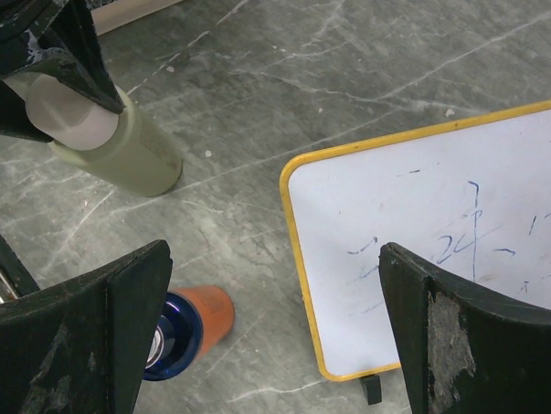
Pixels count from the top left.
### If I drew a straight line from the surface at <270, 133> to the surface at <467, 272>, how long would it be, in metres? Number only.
0.235

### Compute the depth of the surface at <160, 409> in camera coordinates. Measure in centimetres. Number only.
35.0

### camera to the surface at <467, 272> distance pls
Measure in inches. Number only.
11.2

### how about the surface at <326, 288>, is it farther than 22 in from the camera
No

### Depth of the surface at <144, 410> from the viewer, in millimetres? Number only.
351

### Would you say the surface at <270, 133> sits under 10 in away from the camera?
No

